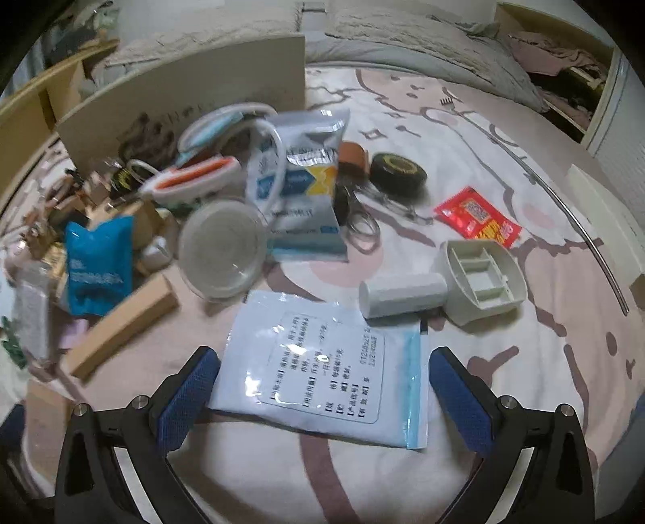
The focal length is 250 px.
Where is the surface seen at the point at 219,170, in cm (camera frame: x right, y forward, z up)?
(-5.9, 12.0, 5.9)

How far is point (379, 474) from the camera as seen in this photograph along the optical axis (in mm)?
79

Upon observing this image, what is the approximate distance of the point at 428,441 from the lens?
0.283ft

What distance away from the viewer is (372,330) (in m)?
0.12

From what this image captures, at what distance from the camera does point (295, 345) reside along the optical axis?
0.362 ft

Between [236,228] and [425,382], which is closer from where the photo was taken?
[425,382]

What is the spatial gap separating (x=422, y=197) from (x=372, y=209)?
2.06 inches

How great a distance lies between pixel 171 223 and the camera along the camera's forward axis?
14.6cm

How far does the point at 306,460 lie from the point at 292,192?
0.13m

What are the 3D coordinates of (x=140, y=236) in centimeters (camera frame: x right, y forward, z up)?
(-11.7, 12.5, 2.6)

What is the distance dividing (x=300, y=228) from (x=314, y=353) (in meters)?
0.07

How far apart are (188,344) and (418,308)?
0.12m

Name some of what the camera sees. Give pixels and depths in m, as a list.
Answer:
- white printed sachet (323, 367): 0.105 m

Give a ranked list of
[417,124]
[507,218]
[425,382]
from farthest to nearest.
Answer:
1. [417,124]
2. [507,218]
3. [425,382]

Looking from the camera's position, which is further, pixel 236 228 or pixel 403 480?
pixel 236 228

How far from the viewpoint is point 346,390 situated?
0.326ft

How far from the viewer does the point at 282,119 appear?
5.17 inches

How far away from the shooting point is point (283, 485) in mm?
76
